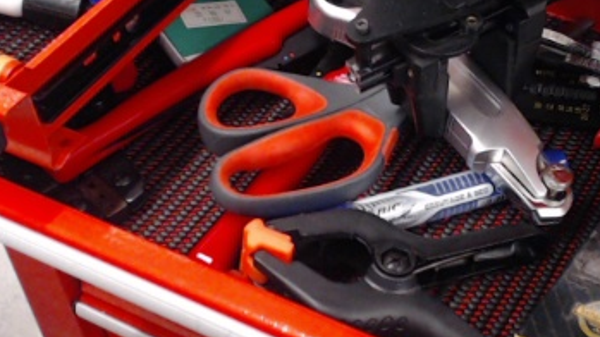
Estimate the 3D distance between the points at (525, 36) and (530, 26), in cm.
0.5
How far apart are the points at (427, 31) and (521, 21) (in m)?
0.038
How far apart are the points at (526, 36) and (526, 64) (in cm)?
1.9
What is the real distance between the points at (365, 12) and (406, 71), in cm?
2.7
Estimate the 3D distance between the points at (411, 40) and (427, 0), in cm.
1.6
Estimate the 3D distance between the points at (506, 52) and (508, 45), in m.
0.004
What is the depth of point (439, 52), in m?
0.403
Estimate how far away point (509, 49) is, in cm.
42.3
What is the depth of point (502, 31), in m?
0.421
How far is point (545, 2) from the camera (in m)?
0.407
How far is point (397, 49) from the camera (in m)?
0.386
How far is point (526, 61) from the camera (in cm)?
42.8
